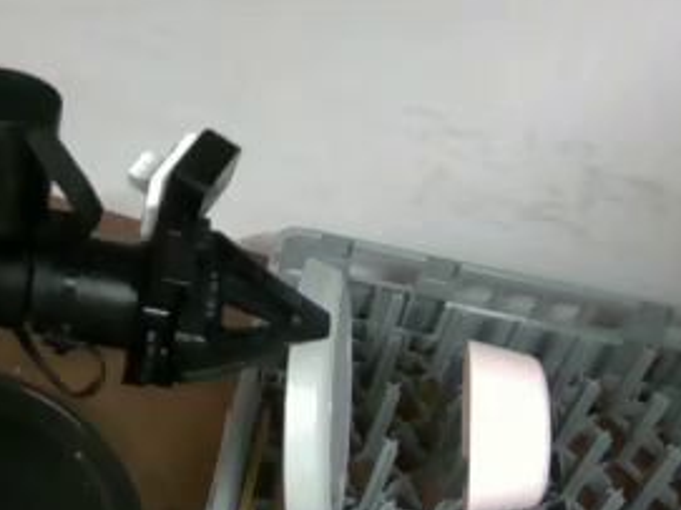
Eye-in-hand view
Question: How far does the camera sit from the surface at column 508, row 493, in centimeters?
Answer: 51.8 cm

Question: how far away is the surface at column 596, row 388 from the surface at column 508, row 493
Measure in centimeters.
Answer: 26.3 cm

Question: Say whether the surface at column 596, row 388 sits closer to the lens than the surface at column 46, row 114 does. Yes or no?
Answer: no

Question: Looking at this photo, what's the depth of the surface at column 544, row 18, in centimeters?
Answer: 67.7 cm

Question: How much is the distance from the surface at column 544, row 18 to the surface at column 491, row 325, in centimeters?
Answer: 26.9 cm

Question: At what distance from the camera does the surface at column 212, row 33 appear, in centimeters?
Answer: 72.8 cm

